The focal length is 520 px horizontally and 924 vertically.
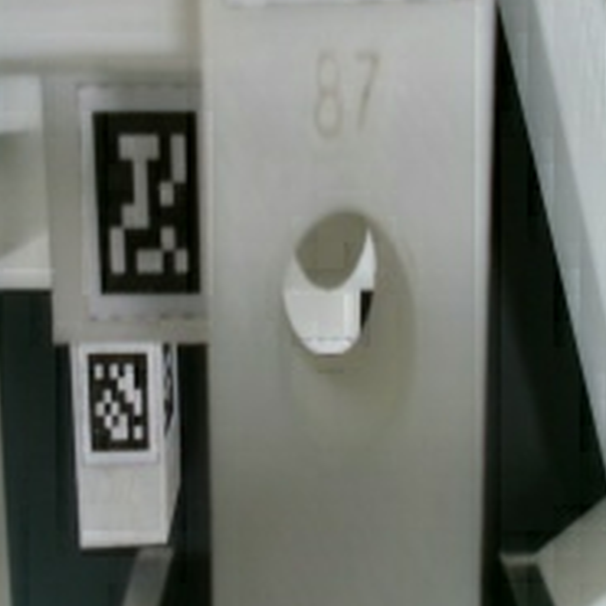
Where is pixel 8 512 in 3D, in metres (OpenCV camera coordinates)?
(-0.122, 0.049, 0.212)

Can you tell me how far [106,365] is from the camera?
174 mm

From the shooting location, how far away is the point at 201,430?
0.207 m

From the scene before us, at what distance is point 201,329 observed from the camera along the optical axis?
4.06 inches

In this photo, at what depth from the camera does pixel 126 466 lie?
0.582ft

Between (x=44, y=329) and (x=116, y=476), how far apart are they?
5.4 cm

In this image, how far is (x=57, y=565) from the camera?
0.705ft

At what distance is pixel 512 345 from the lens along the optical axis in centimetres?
20.3

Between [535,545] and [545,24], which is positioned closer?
[545,24]

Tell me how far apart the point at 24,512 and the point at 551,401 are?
0.215 metres

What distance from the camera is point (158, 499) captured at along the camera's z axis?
17.9 centimetres

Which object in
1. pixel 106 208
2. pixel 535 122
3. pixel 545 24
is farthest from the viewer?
pixel 535 122

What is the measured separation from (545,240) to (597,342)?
28mm

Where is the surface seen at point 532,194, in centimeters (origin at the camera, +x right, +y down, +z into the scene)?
(8.6, -2.3, 19.7)

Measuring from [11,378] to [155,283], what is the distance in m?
0.137

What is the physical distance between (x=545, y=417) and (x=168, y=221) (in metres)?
0.165

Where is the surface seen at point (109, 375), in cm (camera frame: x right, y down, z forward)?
(-6.5, 1.4, 17.4)

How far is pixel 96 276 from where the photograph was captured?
0.334ft

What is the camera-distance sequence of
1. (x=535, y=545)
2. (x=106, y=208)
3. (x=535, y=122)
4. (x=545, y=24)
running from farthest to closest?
(x=535, y=545)
(x=535, y=122)
(x=545, y=24)
(x=106, y=208)

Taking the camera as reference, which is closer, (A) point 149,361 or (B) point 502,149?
(A) point 149,361

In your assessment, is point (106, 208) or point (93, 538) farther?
point (93, 538)

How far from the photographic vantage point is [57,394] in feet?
0.678

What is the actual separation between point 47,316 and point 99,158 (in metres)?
0.122
